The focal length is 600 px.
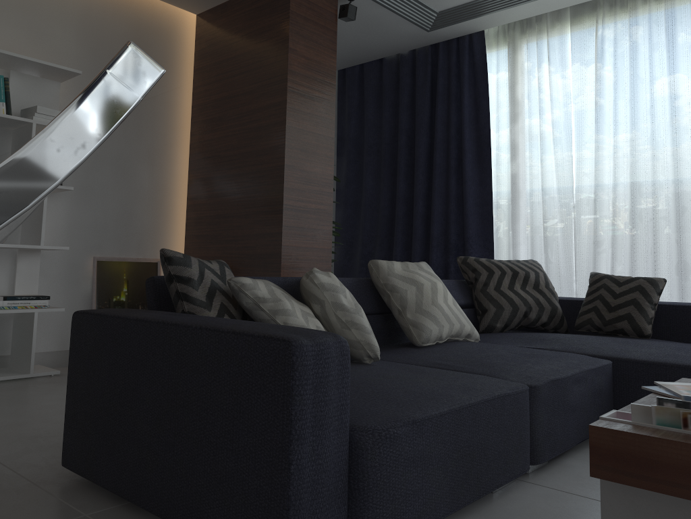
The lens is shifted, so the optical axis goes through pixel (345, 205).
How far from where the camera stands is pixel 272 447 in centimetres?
121

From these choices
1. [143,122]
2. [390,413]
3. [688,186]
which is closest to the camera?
[390,413]

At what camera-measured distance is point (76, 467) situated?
1.74 m

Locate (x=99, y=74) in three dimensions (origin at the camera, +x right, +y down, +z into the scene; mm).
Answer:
(-78, -42, 188)

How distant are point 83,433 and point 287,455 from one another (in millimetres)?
862

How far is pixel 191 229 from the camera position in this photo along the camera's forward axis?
431cm

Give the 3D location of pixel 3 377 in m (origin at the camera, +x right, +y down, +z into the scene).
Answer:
(-1.85, 0.93, 3.23)

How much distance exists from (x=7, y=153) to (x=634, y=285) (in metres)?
3.70

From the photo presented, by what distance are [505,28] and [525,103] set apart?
64 centimetres

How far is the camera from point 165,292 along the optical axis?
1.96 metres

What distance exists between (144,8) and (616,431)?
4201mm

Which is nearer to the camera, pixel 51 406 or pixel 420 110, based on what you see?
pixel 51 406

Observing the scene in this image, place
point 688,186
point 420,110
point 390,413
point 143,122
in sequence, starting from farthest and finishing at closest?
point 420,110
point 143,122
point 688,186
point 390,413

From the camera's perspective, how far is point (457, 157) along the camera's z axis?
15.8 feet

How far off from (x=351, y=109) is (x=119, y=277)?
2586mm

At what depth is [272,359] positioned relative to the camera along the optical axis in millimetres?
1240

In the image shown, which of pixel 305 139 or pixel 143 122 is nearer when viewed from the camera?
pixel 305 139

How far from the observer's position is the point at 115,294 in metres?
4.03

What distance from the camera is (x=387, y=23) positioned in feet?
15.1

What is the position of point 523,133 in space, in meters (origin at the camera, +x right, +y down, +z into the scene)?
(1.36, -0.56, 4.55)

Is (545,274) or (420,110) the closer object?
(545,274)

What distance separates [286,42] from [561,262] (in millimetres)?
2439

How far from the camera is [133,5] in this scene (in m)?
4.28
